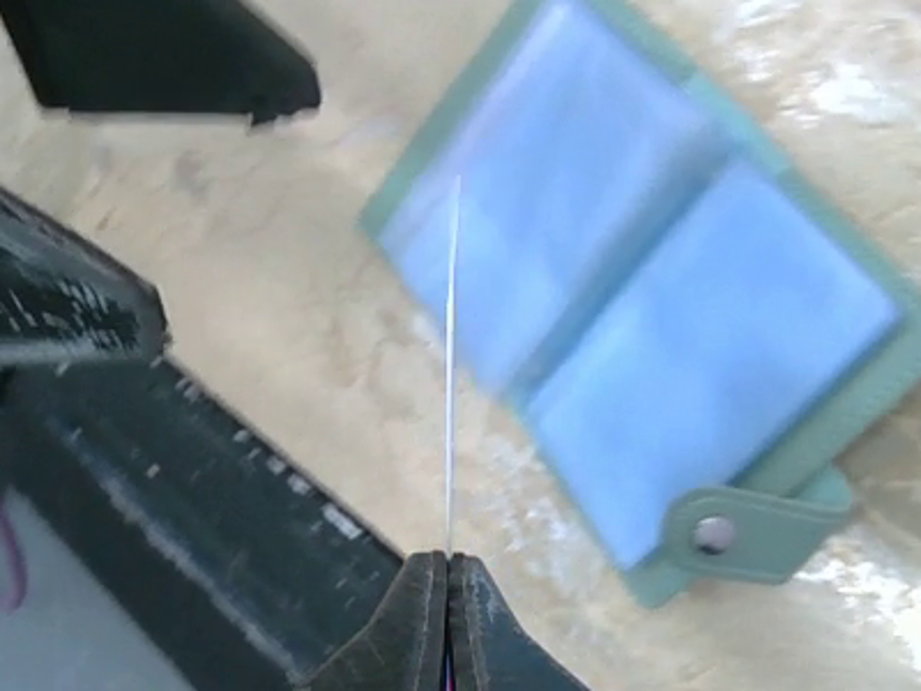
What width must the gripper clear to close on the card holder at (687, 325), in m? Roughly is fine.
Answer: 0.10m
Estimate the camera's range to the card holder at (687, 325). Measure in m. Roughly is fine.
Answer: 0.23m
